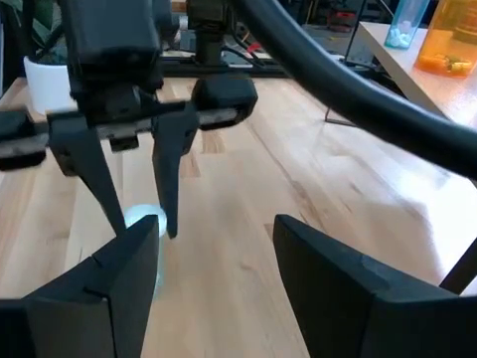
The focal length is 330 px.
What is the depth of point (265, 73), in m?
0.680
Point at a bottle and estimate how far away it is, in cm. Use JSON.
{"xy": [396, 36], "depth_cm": 31.7}
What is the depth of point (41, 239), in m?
0.285
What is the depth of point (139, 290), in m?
0.078
